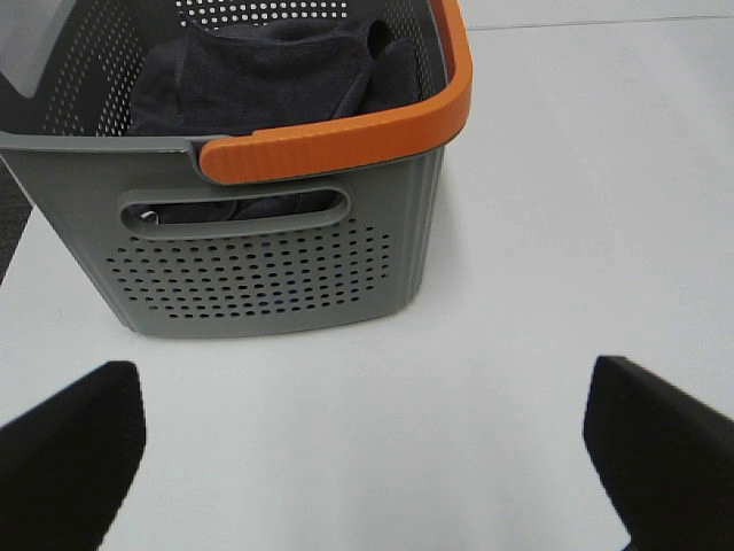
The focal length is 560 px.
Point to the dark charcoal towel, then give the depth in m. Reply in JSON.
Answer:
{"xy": [270, 75], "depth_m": 0.436}

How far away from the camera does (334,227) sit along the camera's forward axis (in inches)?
12.71

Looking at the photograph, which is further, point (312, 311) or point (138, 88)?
point (138, 88)

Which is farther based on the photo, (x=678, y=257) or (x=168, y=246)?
(x=678, y=257)

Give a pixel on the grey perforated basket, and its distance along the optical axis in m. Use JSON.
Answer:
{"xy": [276, 270], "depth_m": 0.345}

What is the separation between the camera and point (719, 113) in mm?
579

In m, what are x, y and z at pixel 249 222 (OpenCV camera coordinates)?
(-0.063, -0.016, 0.311)

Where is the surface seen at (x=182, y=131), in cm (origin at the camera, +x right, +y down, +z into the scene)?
(-13.7, -9.0, 42.8)

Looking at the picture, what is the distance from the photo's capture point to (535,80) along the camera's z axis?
621 mm

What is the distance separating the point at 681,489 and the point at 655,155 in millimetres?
517

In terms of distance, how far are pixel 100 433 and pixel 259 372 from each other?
0.299m

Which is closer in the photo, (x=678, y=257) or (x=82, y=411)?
(x=82, y=411)

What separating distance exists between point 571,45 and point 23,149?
60.1 centimetres

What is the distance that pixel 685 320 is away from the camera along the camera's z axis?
0.419m

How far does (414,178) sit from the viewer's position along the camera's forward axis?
1.006 feet

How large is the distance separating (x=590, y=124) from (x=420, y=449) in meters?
0.379

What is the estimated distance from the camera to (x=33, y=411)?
9.4 centimetres

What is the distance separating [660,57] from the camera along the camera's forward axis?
64.7 centimetres

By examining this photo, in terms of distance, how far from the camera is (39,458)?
84 millimetres
